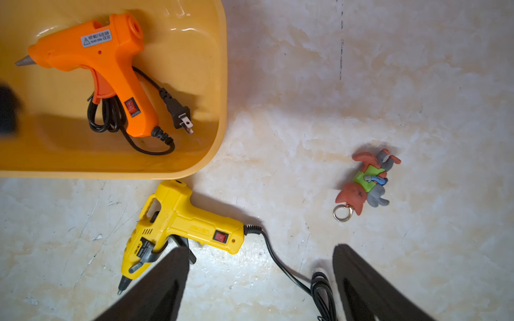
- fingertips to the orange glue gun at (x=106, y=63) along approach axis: 127 millimeters
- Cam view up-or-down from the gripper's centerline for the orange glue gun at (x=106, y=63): Up
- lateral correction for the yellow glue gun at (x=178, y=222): Left
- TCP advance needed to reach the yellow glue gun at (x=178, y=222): 86 millimeters
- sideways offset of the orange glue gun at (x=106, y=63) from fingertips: 146 millimeters left
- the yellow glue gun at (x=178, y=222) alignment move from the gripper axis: 90 millimeters left, then 61 millimeters down
